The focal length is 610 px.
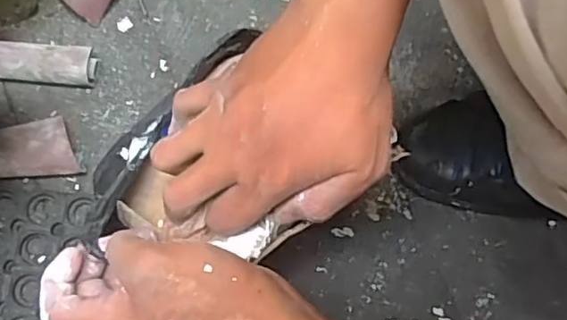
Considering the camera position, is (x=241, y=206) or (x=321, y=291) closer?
(x=241, y=206)

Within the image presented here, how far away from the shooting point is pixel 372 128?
332 mm

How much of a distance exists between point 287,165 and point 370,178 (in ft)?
0.148

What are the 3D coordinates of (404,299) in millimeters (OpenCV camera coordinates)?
(104, 121, 539)

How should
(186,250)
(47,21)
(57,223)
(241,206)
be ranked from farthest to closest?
(47,21), (57,223), (241,206), (186,250)

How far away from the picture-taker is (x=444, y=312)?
537 millimetres

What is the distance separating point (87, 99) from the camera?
56.5 centimetres

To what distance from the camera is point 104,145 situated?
55.8 centimetres

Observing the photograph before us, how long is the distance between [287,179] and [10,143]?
310mm

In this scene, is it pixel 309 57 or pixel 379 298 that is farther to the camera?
pixel 379 298

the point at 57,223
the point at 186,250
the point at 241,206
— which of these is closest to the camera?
the point at 186,250

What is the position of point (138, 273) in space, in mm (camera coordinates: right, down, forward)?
(-70, 55, 291)

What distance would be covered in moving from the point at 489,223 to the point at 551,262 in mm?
62

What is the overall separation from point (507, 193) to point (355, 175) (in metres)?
0.235

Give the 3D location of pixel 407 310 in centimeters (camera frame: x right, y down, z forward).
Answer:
(10.6, 13.0, 53.5)

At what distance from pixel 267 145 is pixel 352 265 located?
248 mm

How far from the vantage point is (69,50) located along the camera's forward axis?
0.551 meters

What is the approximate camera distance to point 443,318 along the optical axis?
53.6 centimetres

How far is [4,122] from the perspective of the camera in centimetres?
54.0

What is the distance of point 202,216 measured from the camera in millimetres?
357

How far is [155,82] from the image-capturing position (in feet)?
1.902

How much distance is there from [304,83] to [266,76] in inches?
0.89

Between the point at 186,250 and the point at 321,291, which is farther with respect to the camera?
the point at 321,291
